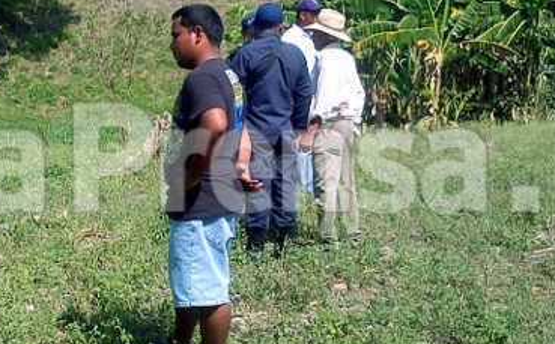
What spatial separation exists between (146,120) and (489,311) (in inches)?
469

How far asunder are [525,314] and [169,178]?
236 cm

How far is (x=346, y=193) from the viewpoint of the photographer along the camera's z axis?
22.5 feet

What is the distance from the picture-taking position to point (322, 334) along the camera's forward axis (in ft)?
16.2

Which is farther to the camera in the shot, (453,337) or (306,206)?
(306,206)

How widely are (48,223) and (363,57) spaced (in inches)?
359

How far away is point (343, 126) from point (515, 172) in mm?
3092

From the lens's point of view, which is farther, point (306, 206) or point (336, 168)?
point (306, 206)

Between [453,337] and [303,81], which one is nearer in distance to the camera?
[453,337]

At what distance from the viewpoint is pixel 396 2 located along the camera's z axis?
1461cm

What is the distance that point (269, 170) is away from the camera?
6.23 meters

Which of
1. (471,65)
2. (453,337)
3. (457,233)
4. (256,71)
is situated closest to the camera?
(453,337)

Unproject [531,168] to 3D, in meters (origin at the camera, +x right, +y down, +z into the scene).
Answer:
(2.62, -0.03, 9.19)

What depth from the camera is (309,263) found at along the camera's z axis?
6246 millimetres

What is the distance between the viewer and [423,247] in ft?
22.6

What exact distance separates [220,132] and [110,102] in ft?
51.5

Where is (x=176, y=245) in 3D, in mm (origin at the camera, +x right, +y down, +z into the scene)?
(-469, 343, 4235)

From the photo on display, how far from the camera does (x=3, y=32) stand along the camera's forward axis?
21.7 m

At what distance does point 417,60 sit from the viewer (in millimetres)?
14579

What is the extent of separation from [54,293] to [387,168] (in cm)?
482

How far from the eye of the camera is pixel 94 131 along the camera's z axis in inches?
563

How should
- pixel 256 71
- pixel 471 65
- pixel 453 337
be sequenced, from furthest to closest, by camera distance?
pixel 471 65
pixel 256 71
pixel 453 337

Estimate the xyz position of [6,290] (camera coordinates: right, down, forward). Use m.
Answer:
(-1.66, 0.73, 5.61)
